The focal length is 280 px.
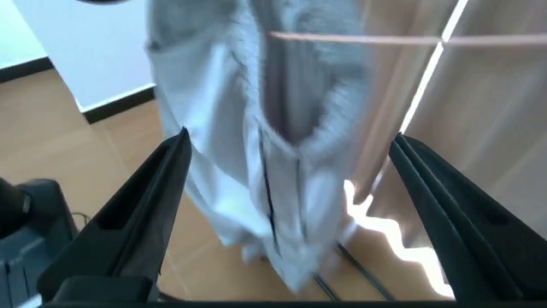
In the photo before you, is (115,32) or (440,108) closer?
(440,108)

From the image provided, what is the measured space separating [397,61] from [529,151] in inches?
14.60

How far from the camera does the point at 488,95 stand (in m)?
0.626

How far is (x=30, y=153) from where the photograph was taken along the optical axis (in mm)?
1516

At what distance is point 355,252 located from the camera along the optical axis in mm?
1077

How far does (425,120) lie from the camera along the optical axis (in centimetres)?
77.9

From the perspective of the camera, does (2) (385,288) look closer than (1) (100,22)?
Yes

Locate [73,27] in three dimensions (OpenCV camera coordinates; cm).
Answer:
(-95.9, -61.4, 134.0)

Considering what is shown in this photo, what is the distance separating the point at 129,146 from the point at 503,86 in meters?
1.564

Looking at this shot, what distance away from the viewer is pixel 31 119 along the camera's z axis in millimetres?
1691

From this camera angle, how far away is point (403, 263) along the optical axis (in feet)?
3.404

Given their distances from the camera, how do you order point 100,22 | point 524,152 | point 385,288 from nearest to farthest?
point 524,152, point 385,288, point 100,22

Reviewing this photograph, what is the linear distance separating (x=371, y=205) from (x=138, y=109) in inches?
55.75

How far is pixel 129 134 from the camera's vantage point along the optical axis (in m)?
1.554

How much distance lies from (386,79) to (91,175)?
4.634 feet

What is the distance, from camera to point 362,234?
1.119 meters

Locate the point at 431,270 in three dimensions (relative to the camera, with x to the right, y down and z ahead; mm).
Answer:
(596, 432, 1011)

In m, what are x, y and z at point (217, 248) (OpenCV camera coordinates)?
(-0.213, 0.385, 1.125)

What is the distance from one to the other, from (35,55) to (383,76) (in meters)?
2.413

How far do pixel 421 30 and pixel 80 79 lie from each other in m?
1.643

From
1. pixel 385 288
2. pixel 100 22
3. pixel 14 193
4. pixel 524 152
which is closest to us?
pixel 14 193

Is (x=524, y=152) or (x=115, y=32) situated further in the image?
(x=115, y=32)

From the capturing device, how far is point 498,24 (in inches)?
21.21
